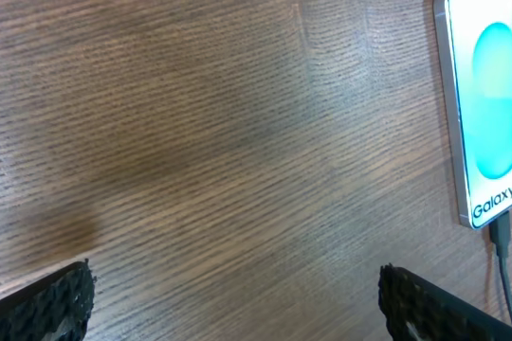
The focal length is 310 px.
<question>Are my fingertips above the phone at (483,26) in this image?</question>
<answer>No.</answer>
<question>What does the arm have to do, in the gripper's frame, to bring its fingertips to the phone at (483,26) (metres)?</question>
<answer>You'd move 0.133 m right, 0.070 m up and 0.116 m forward.</answer>
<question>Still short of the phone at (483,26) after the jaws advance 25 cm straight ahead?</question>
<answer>no</answer>
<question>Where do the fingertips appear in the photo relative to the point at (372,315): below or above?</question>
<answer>The fingertips appear above the point at (372,315) in the photo.</answer>
